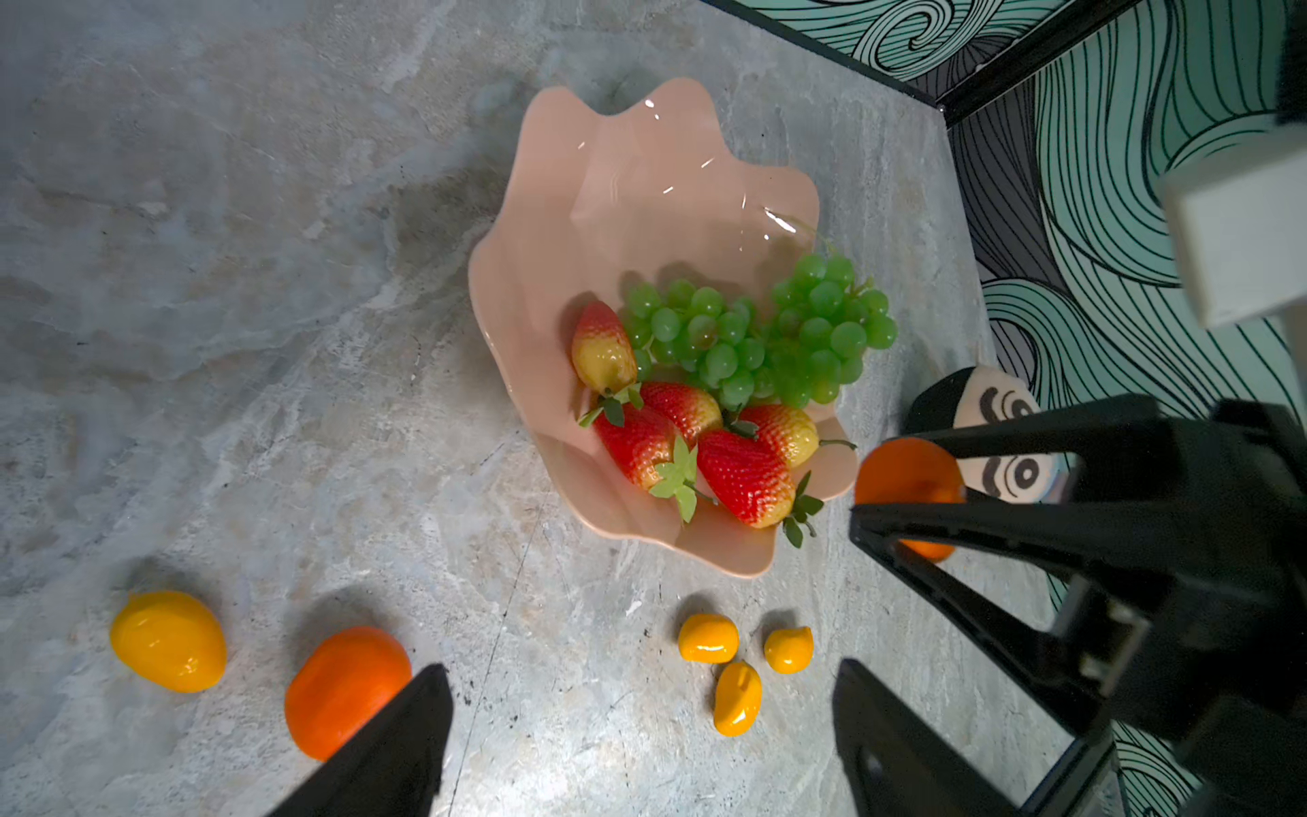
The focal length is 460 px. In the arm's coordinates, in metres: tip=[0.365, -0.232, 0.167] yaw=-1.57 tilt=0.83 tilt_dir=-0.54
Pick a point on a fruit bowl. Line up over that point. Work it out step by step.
Fruit bowl: at (633, 202)
Spot straight below the gripper: (489, 590)
Offset right in the picture ≈ 0.067 m
Offset up in the picture ≈ 0.212 m
Picture right, in the arm's axes = (cos(yaw), sin(yaw)) = (cos(-1.57), sin(-1.57)) = (0.001, -1.000)
Picture up, in the arm's axes = (-sin(yaw), cos(yaw)) = (1.000, 0.001)
Move = offset right × picture right + offset up × picture up = 0.067 × (0.001, -1.000) + 0.212 × (1.000, 0.001) = (0.212, -0.067) m
New position = tip + move = (0.365, -0.232) + (0.212, -0.067) = (0.577, -0.299) m
Distance to move = √(0.212² + (-0.067)²) = 0.222 m
Lined up before the move (within 0.02 m)? 0.222 ≥ 0.02, so no
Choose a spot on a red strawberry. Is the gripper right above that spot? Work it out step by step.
Red strawberry: at (678, 401)
Spot straight below the gripper: (489, 590)
Offset right in the picture ≈ 0.091 m
Offset up in the picture ≈ 0.094 m
Picture right, in the arm's axes = (cos(yaw), sin(yaw)) = (cos(-1.57), sin(-1.57)) = (0.001, -1.000)
Picture up, in the arm's axes = (-sin(yaw), cos(yaw)) = (1.000, 0.001)
Move = offset right × picture right + offset up × picture up = 0.091 × (0.001, -1.000) + 0.094 × (1.000, 0.001) = (0.094, -0.091) m
New position = tip + move = (0.365, -0.232) + (0.094, -0.091) = (0.459, -0.323) m
Distance to move = √(0.094² + (-0.091)²) = 0.131 m
Lined up (within 0.02 m)? 0.131 ≥ 0.02, so no
